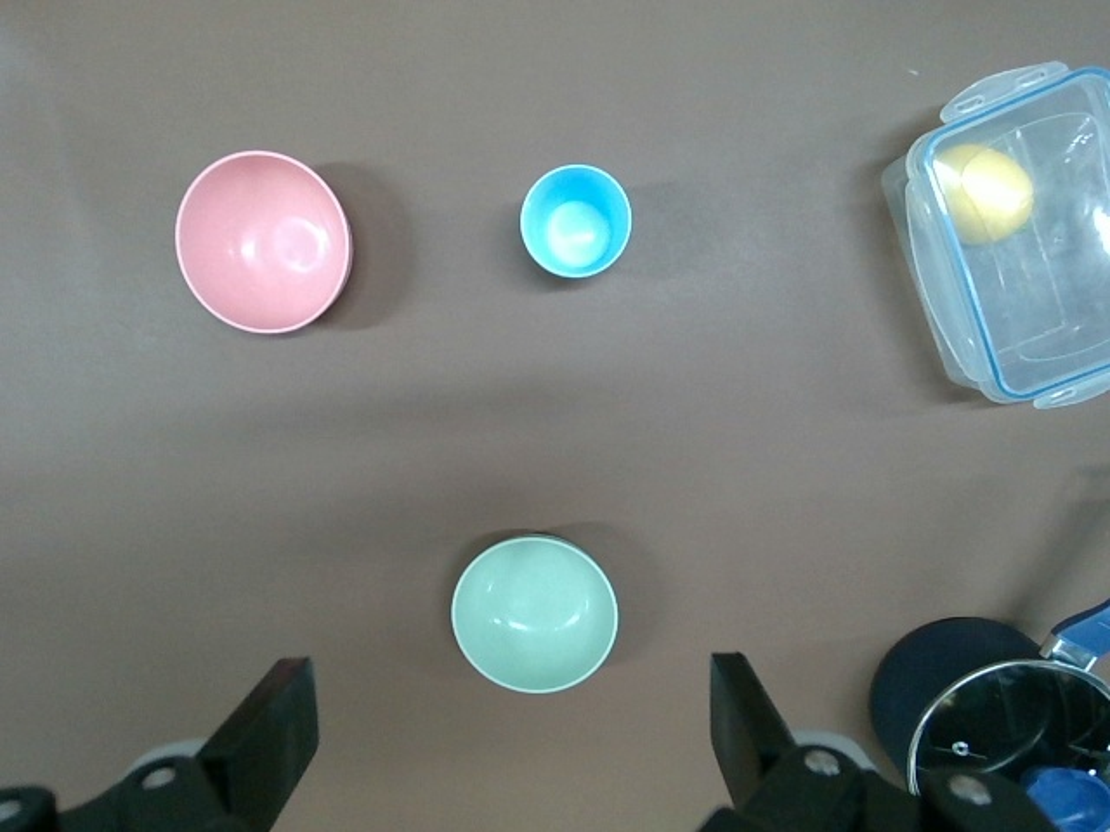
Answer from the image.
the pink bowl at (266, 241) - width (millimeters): 135
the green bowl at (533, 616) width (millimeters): 139
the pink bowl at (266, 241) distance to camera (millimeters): 541
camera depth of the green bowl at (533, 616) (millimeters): 590
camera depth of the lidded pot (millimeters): 511
